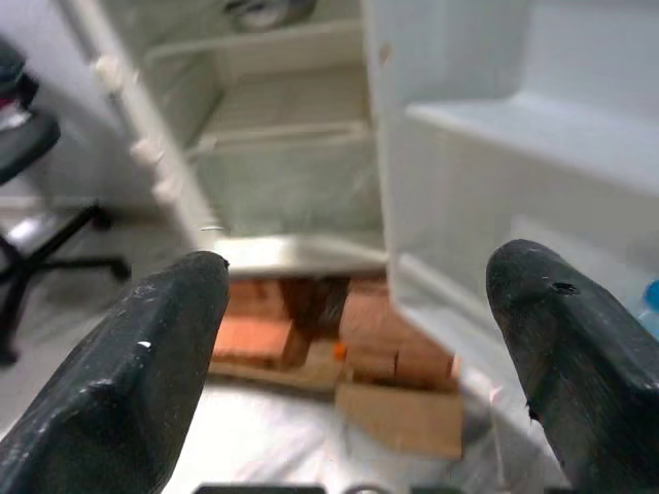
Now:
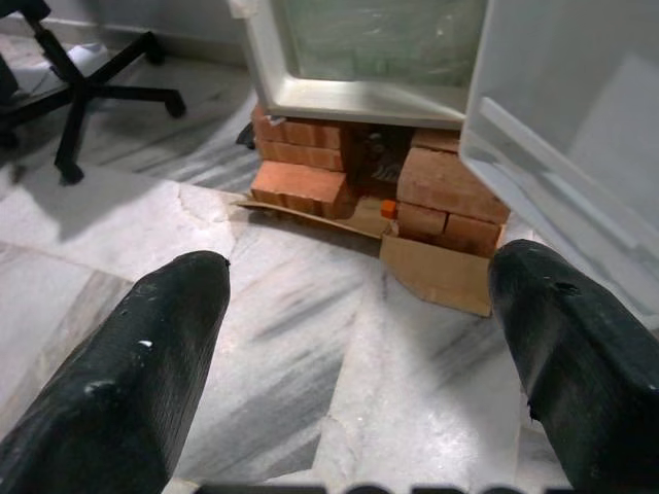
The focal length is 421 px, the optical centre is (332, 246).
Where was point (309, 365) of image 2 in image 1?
out of view
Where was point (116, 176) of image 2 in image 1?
[56, 352]
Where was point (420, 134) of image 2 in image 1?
[355, 280]
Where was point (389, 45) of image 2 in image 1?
[313, 202]
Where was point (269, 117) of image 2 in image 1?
hidden
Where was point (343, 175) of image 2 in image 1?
[290, 322]
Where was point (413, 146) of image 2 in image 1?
[350, 292]
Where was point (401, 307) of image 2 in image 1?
[367, 461]
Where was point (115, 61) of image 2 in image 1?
[61, 233]
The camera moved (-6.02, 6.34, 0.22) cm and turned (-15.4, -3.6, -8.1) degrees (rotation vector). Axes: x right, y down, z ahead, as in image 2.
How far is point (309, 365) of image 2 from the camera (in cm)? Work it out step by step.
In image 1: out of view, so can't triangulate
Estimated depth ≈ 77.5 cm
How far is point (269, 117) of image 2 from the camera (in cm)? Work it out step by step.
In image 1: hidden, so can't triangulate
Estimated depth ≈ 82.3 cm
